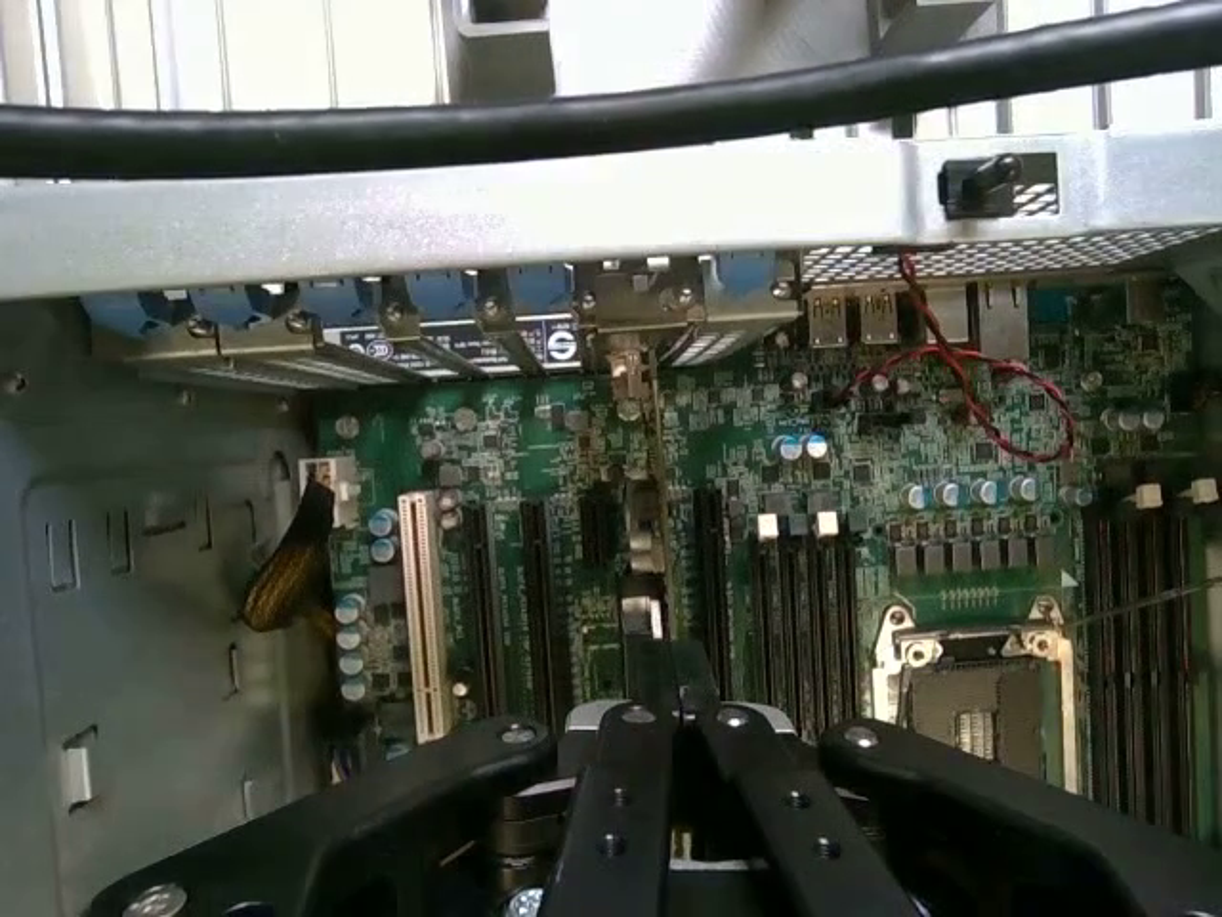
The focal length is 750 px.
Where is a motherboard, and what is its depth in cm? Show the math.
Location: (816, 516)
Edge pixels: (335, 586), (1202, 556)
Size in pixels = sqrt((1202 - 335)^2 + (586 - 556)^2) = 868 px
Real size: about 31.9 cm
Distance = focal length * real size / size in pixels = 750 * 31.9 / 868 = 27.6 cm
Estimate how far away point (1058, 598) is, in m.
0.28
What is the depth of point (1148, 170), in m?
0.12
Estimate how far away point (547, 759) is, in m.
0.10
